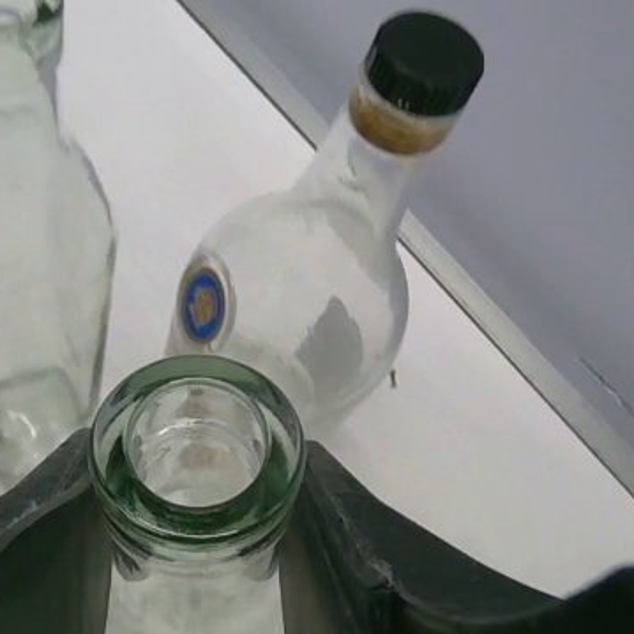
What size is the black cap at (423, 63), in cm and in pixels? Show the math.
True span ≈ 2.7 cm
Opposite edges: (374, 35), (471, 91)
Span in pixels = √((471 − 374)² + (91 − 35)²) = 112 px
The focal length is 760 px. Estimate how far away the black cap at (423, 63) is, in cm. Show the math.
Distance = focal length × true span ÷ span in pixels = 760 × 2.7 ÷ 112 = 18.3 cm
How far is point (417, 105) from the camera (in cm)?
18.6
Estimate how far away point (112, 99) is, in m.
0.49
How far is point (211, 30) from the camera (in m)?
0.54
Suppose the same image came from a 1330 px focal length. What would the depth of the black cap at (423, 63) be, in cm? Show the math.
Distance = focal length × true span ÷ span in pixels = 1330 × 2.7 ÷ 112 = 32.1 cm
